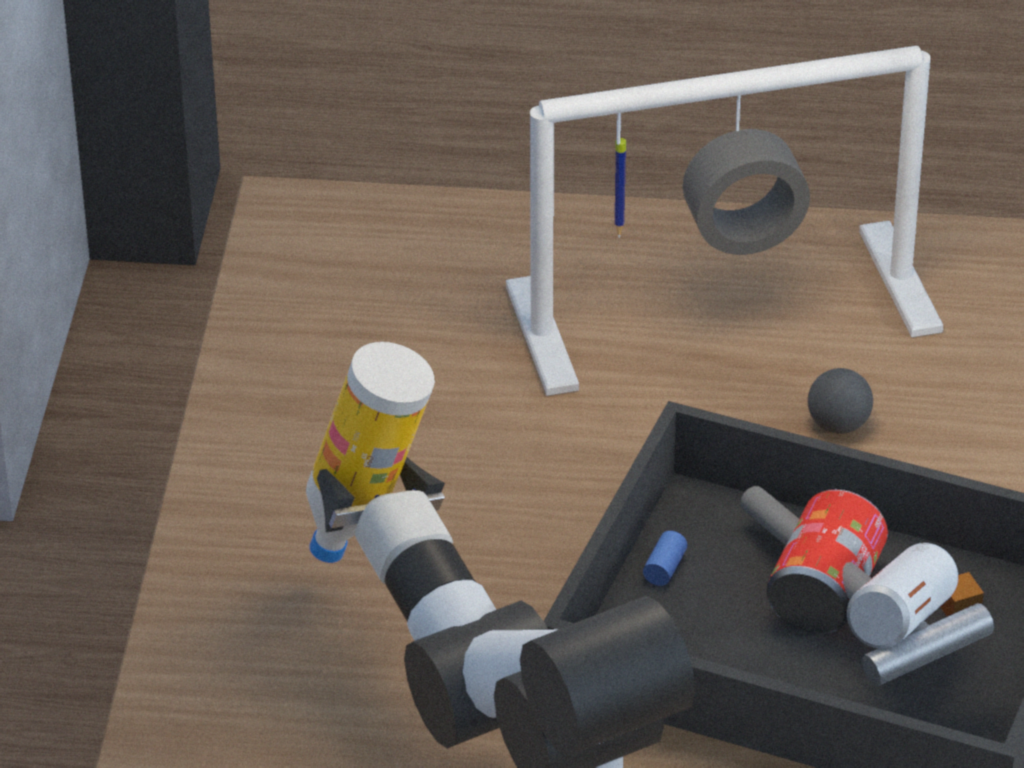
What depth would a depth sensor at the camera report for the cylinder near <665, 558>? The cylinder near <665, 558> has a depth from the camera of 10.3 feet.
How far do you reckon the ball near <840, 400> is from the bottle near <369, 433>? The ball near <840, 400> and the bottle near <369, 433> sit about 1.6 feet from each other.
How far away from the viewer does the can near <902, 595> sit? From the lens, the can near <902, 595> is about 9.7 feet away.
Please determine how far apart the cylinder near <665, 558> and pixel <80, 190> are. The estimated distance from pixel <80, 190> to the cylinder near <665, 558> is 5.0 feet.
